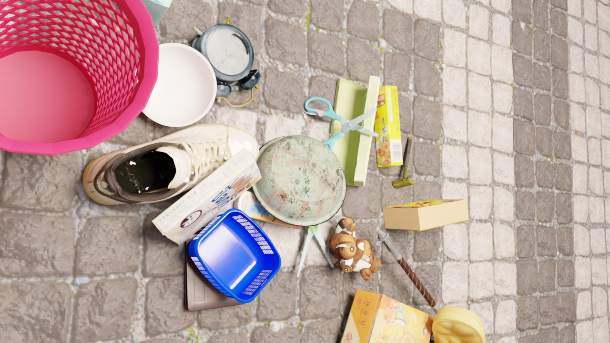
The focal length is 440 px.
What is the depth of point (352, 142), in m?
0.729
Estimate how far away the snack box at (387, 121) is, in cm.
80.8
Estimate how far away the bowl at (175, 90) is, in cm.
60.3
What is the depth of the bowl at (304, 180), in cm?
67.2
